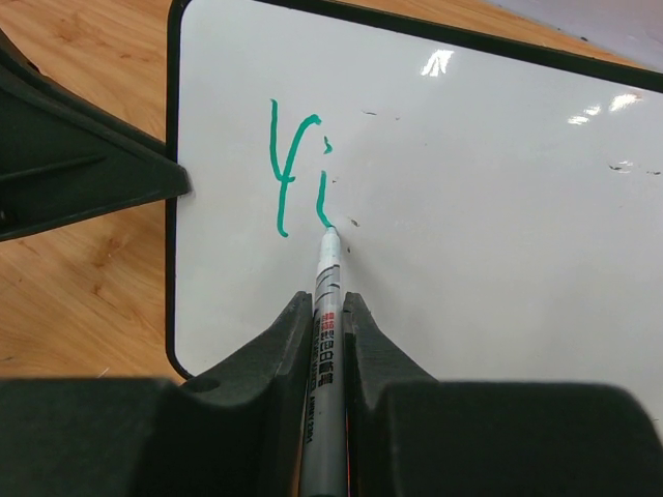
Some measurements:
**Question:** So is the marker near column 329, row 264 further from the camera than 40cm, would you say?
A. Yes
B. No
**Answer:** B. No

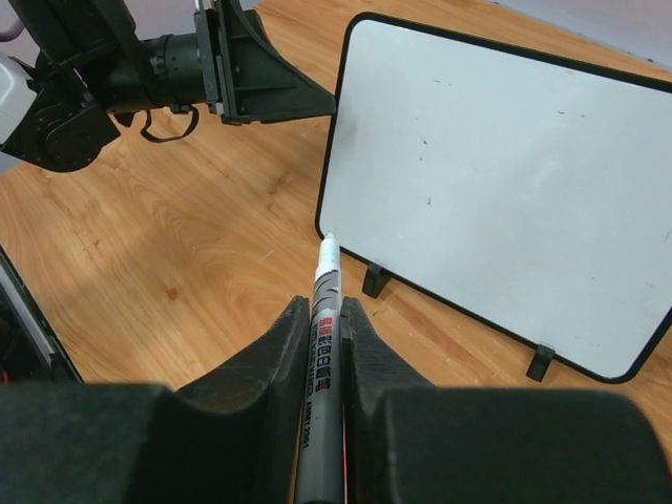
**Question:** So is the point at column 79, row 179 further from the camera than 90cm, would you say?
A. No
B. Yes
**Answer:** A. No

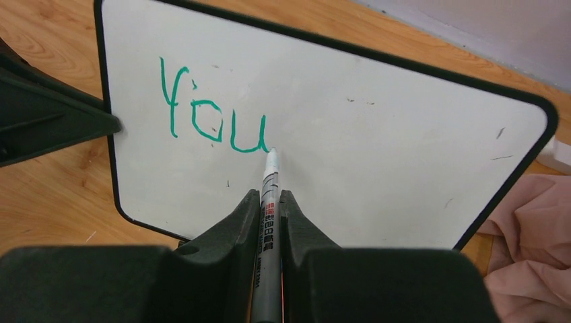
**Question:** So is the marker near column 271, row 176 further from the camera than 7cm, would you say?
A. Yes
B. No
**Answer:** A. Yes

